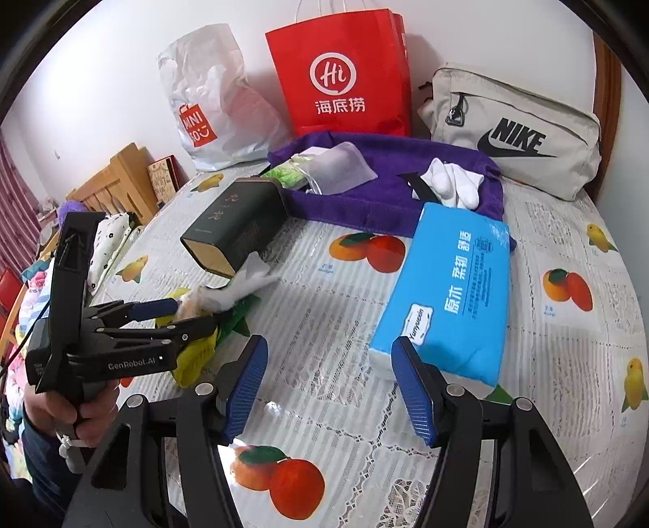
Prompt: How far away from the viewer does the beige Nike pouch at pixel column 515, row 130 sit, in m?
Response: 0.258 m

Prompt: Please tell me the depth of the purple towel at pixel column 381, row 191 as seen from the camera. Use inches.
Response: 12.9 in

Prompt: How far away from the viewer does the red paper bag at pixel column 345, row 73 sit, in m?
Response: 0.319 m

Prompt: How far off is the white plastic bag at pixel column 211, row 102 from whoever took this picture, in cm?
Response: 33.8 cm

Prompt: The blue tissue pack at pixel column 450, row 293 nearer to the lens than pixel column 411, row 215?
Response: yes

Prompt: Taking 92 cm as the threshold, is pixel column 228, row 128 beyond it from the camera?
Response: no

